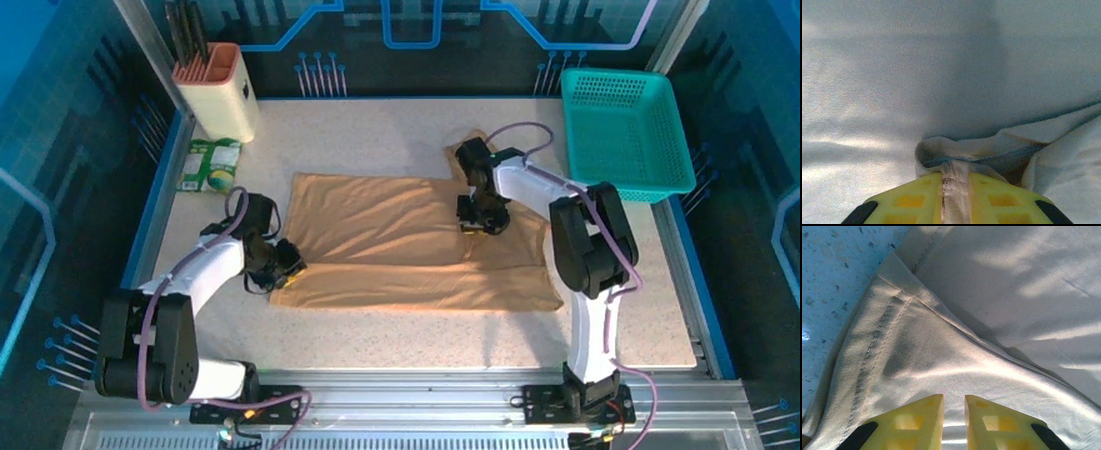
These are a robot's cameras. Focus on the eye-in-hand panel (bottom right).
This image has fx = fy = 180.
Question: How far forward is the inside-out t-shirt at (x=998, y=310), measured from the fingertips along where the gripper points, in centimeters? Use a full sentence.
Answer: Projected onto the approach axis, the distance from the fingertips to the inside-out t-shirt at (x=998, y=310) comes to 4.1cm.

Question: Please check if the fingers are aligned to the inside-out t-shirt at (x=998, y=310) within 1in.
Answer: No.

